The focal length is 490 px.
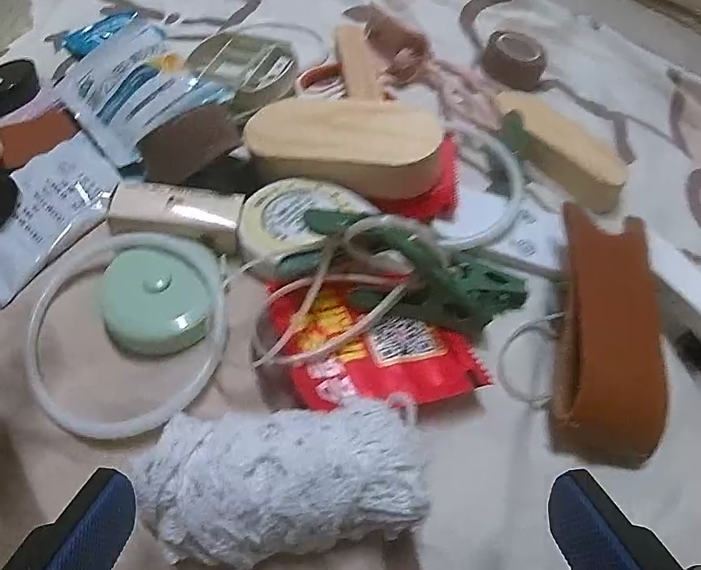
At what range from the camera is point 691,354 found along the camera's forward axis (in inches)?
7.28

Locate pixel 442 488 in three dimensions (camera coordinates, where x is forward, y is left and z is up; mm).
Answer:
(145, -30, -65)

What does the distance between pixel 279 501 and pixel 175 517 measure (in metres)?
0.030

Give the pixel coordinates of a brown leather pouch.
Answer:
(611, 336)

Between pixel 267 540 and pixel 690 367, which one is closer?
pixel 267 540

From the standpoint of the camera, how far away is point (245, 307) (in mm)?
172

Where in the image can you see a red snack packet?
(381, 344)

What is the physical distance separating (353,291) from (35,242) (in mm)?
131

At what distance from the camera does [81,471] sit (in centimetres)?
13.0

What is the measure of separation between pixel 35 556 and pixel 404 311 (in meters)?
0.130

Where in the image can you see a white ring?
(159,304)

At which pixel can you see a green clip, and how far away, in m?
(420, 265), 0.160 m

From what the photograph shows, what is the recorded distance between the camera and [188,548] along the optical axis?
0.386ft

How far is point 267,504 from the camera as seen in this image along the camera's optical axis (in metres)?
0.118

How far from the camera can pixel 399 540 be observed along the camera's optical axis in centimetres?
13.6

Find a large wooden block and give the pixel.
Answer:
[349,146]

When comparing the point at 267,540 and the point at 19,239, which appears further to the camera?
the point at 19,239

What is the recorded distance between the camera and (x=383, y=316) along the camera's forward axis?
16.2 centimetres

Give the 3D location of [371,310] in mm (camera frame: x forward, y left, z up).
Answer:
(160, -7, -8)

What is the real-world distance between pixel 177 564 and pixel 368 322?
0.098m

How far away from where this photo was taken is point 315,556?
13.4 cm
